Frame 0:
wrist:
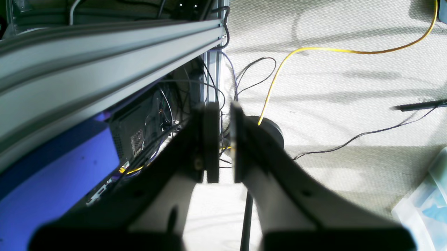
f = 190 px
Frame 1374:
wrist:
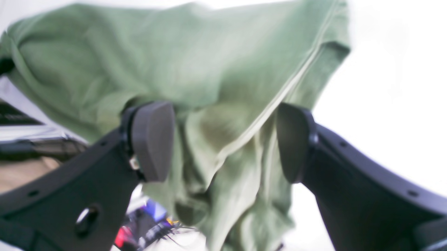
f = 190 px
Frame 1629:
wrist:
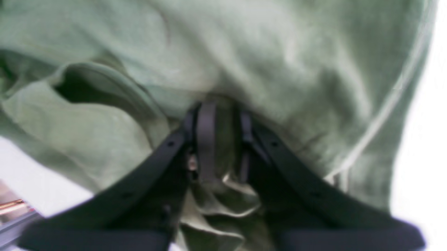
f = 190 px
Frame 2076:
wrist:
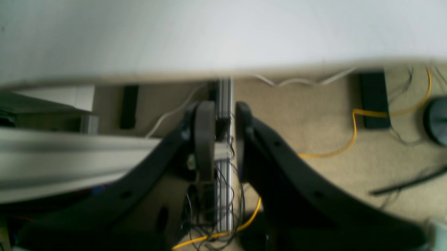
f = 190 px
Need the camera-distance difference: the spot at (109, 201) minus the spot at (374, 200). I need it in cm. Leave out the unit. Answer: -67.0
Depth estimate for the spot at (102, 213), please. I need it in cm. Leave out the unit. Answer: 4.9
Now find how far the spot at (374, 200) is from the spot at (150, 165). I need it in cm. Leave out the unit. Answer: 92.8
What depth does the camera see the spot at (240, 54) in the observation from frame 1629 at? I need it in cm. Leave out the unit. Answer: 9.8
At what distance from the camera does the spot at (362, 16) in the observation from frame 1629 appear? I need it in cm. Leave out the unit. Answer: 8.3
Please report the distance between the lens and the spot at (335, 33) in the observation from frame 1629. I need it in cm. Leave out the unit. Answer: 8.7
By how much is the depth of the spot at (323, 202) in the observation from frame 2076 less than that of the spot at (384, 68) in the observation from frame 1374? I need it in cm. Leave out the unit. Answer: 11.7
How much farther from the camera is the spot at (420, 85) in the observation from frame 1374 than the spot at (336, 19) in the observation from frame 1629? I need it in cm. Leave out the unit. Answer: 7.6
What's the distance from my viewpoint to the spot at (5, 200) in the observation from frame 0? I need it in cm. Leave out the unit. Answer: 9.8
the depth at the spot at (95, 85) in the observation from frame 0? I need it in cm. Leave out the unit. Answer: 16.7
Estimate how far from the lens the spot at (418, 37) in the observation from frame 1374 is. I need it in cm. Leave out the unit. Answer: 15.8
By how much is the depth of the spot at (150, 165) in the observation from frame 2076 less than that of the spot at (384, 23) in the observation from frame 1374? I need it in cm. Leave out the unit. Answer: 9.5
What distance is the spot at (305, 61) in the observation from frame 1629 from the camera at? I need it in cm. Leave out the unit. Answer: 9.3
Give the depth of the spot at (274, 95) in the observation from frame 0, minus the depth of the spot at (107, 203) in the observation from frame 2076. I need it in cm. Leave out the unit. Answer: 62.5
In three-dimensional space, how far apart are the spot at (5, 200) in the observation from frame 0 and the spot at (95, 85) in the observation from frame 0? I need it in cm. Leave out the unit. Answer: 10.2
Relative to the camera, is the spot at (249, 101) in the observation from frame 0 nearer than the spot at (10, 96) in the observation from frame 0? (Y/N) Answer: N
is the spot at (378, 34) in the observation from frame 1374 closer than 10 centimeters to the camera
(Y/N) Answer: N
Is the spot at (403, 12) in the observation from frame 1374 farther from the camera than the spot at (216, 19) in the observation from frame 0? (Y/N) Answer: N
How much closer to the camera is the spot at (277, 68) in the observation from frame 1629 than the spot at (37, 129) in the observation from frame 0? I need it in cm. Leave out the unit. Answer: 3.0
